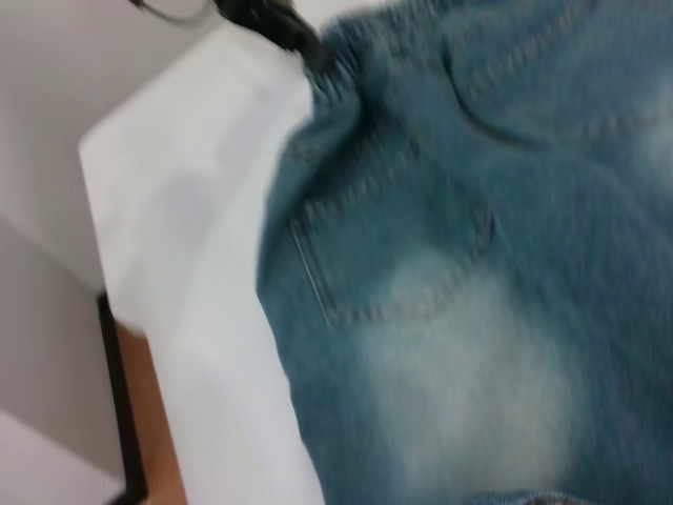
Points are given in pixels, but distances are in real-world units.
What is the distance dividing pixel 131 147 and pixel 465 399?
1.843 ft

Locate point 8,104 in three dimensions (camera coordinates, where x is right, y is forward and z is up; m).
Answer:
(-0.782, 1.504, 0.351)

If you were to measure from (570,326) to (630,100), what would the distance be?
151mm

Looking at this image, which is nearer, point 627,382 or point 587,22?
point 627,382

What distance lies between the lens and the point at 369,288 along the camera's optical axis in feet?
1.245

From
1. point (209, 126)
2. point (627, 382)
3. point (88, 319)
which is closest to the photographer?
point (627, 382)

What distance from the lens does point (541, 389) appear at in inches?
11.25

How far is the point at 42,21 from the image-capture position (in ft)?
4.489

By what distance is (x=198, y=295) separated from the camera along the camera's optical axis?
472 millimetres

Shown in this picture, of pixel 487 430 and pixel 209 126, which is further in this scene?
pixel 209 126

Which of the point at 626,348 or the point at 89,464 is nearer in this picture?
the point at 626,348

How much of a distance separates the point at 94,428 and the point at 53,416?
0.139 metres

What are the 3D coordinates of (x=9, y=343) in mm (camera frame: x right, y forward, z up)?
(-727, 1403, -194)

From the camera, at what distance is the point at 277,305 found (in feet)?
1.350

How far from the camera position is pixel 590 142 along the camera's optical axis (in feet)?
1.184

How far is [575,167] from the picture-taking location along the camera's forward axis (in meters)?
0.350

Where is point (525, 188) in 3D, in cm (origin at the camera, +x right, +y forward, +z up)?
(10.1, 35.6, 3.7)

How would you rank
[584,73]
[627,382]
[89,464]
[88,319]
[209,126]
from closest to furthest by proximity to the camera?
[627,382]
[584,73]
[209,126]
[89,464]
[88,319]

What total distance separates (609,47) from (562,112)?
58 mm

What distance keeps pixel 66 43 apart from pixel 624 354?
56.32 inches

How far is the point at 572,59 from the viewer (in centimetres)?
41.6

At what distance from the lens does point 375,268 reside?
15.25 inches

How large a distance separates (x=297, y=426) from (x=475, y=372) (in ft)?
0.334
